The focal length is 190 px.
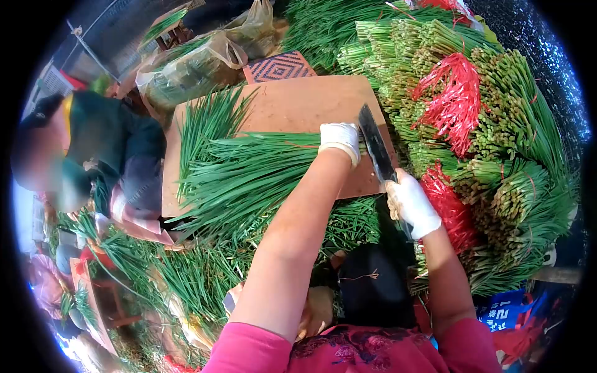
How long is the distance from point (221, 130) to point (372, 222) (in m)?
0.58

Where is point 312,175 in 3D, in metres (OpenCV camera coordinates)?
(0.011, -0.018, 0.292)

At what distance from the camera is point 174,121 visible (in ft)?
1.64

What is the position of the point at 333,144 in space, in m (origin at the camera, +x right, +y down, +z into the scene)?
(0.050, -0.077, 0.335)

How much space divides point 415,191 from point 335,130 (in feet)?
0.64

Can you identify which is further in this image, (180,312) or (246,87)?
(180,312)

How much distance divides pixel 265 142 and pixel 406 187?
284 millimetres

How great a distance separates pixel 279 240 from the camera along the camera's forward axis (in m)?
0.22

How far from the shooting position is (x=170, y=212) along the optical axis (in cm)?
41.8

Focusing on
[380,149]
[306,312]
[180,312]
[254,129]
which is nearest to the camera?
[380,149]

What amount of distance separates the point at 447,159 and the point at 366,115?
0.872ft

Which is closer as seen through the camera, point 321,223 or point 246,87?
point 321,223

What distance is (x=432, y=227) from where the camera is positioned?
245mm

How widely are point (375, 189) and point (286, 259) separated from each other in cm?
31.4

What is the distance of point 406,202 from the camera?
0.905ft

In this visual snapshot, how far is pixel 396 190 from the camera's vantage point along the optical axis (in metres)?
0.29

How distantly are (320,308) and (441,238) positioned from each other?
367mm

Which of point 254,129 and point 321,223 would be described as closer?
point 321,223

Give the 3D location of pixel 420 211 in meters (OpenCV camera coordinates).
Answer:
(0.181, 0.039, 0.260)

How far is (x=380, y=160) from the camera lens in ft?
1.18

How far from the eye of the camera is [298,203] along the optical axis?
0.848 feet

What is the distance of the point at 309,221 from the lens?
24.3cm

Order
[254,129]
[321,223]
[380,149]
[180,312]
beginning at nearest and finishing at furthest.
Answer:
[321,223] → [380,149] → [254,129] → [180,312]
